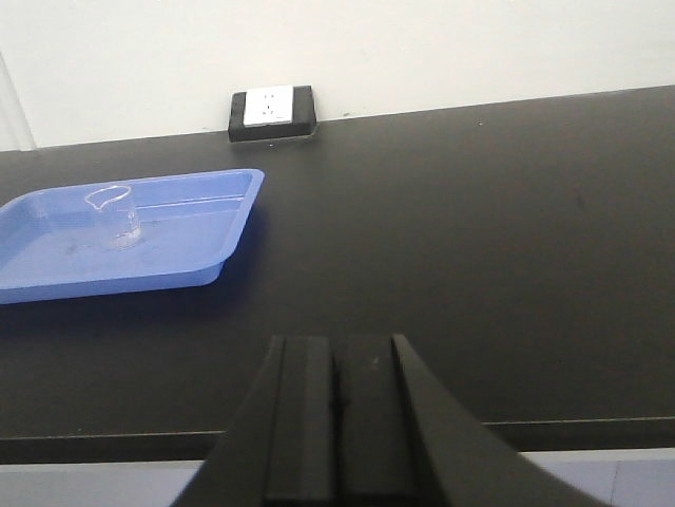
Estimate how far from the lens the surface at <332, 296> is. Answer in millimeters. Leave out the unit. 443
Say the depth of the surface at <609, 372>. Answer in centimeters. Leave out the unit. 33.4
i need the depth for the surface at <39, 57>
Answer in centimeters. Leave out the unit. 95.1
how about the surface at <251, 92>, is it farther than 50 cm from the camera yes
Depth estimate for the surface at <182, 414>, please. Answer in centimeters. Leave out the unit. 34.5
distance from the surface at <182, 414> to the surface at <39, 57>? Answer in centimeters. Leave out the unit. 87.0
